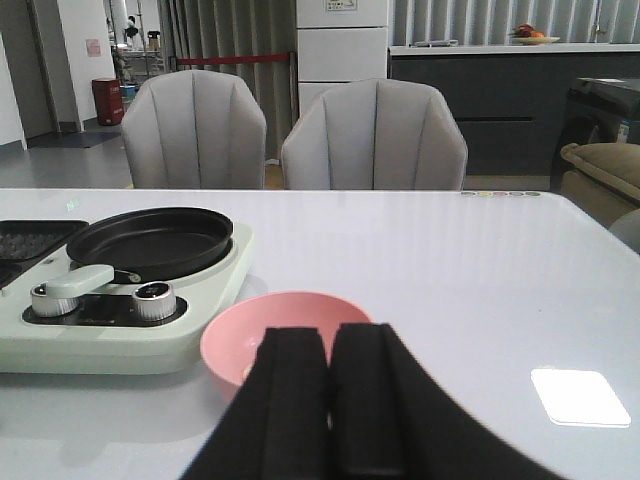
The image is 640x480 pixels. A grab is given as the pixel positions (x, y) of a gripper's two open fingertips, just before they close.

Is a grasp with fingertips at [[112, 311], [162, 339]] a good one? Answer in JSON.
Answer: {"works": false, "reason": "misses"}

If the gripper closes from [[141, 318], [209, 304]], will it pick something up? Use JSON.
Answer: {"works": false, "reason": "slips"}

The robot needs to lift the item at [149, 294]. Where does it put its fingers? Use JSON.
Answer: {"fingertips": [[120, 313], [188, 300]]}

